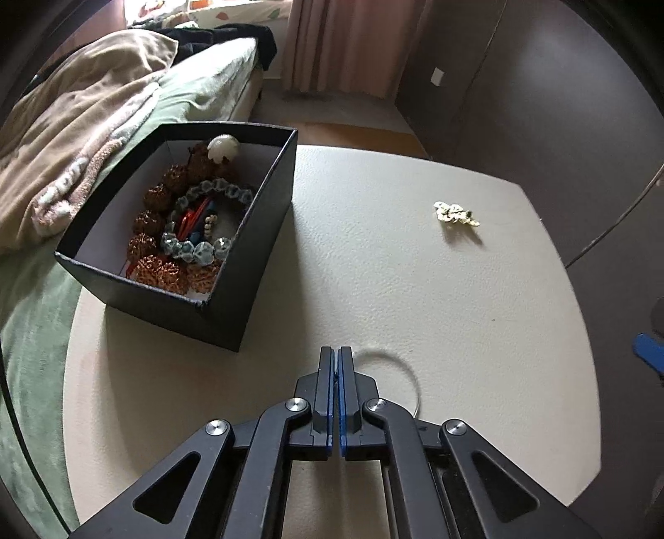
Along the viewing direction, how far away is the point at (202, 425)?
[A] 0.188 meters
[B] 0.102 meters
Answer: B
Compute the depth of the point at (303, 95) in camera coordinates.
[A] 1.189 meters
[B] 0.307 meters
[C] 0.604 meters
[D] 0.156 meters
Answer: A
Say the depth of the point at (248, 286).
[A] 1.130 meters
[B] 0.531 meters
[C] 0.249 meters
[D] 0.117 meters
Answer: D
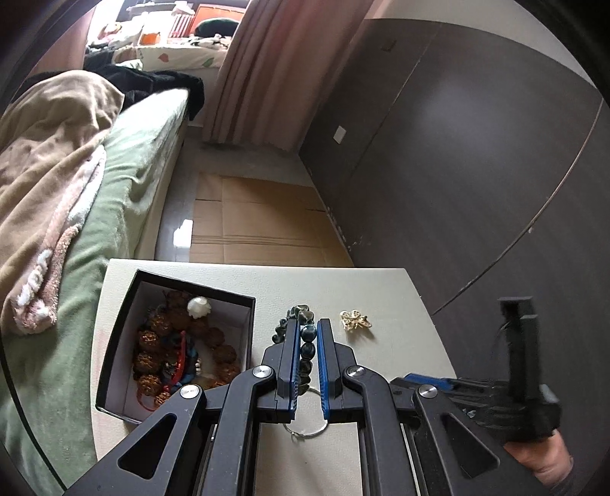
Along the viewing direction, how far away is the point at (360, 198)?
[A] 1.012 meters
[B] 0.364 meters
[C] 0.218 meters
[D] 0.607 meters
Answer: A
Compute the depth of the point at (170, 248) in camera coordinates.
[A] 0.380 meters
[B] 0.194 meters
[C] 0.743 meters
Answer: C
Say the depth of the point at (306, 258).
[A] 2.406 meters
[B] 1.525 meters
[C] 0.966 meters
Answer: C
